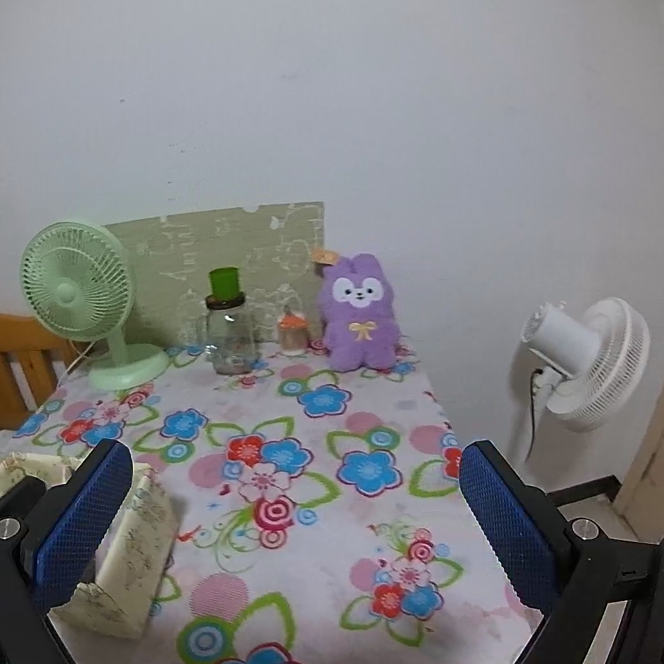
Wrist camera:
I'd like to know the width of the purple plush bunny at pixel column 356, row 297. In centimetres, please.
12.8

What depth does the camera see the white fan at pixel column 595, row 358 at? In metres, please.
0.603

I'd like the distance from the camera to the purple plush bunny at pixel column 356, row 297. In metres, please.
0.694

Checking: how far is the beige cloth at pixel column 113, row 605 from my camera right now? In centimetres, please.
22.8

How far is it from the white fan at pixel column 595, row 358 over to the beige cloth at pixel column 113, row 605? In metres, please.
0.829

